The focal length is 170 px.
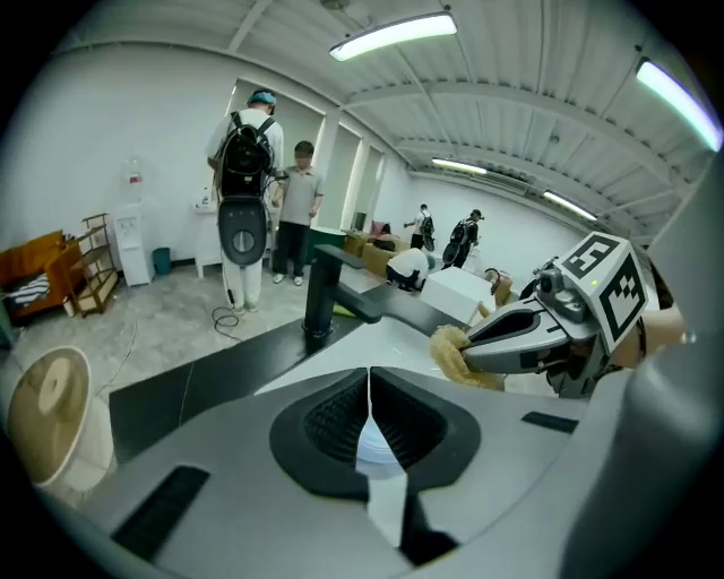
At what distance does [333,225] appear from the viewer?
3.501 meters

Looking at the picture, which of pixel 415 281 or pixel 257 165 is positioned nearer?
pixel 257 165

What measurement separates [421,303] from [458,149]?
368.5cm

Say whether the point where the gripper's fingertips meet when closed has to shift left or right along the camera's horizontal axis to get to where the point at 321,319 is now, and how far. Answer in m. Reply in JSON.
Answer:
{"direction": "left", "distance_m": 0.088}

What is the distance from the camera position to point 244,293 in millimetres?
1268

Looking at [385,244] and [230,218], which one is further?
[385,244]

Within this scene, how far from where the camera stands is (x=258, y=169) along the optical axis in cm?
84.0

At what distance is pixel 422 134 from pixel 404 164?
5.168 ft

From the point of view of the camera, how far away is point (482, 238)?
3595 mm

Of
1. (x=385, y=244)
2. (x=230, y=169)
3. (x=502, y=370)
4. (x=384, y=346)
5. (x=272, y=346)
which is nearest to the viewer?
(x=502, y=370)

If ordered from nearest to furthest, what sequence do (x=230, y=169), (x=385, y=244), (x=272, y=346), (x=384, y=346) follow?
(x=272, y=346) → (x=384, y=346) → (x=230, y=169) → (x=385, y=244)

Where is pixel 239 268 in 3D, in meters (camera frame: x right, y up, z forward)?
(-0.979, 0.136, 1.172)

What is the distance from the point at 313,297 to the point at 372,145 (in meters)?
4.158

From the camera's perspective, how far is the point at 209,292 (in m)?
1.335

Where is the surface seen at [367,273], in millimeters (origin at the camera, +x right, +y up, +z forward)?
(68, 220, 2931)

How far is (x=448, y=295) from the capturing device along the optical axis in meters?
1.606

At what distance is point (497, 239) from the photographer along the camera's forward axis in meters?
3.389

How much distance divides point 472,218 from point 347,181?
2.602 meters

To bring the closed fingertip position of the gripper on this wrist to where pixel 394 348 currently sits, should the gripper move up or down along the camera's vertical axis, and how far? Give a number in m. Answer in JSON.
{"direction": "down", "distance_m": 0.100}

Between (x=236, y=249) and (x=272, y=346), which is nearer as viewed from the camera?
(x=272, y=346)

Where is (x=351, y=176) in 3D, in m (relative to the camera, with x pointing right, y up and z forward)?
(-0.251, 2.299, 3.234)

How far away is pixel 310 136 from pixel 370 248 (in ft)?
7.036

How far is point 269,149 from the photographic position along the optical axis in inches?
31.32

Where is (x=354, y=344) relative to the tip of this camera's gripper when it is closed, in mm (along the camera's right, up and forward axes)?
(-27, -75, 249)

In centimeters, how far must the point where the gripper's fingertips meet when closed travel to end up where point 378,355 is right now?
27.4

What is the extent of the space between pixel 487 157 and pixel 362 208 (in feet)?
9.403

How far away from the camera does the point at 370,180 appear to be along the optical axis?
144.76 inches
